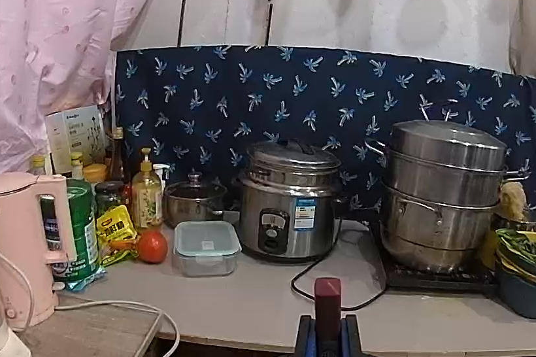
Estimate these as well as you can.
**Question:** Give the depth of the blue spotted cloth near (197, 105) relative to the camera.
**Answer:** roughly 112.5 cm

**Question:** what is distance between the pink kettle near (5, 200) and the steel steamer pot near (444, 170)
**Answer:** roughly 82.7 cm

**Question:** Looking at the steel steamer pot near (444, 170), how wide is it?
**Answer:** roughly 26.6 cm

**Question:** The pink kettle — depth?
**Answer:** roughly 47.7 cm

**Question:** Compute the depth of the steel steamer pot near (444, 170) in camera coordinates.
**Answer:** roughly 82.2 cm

